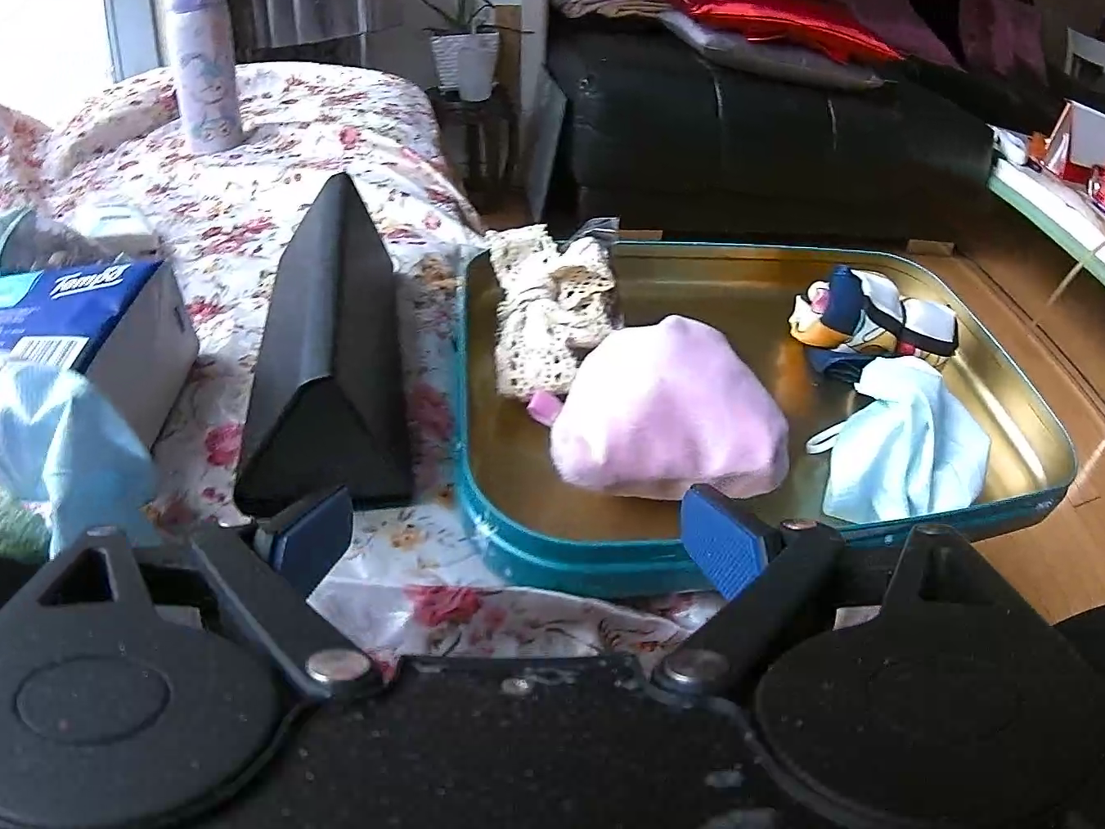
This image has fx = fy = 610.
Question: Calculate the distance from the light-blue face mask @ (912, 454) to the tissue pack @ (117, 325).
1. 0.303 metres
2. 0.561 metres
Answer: 1

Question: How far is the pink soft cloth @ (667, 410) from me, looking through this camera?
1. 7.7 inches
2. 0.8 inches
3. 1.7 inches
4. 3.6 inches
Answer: 1

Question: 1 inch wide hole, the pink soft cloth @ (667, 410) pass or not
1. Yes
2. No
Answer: 2

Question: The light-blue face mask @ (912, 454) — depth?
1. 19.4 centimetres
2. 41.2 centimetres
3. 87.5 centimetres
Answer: 1

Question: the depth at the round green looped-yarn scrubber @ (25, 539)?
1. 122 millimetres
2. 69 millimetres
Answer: 1

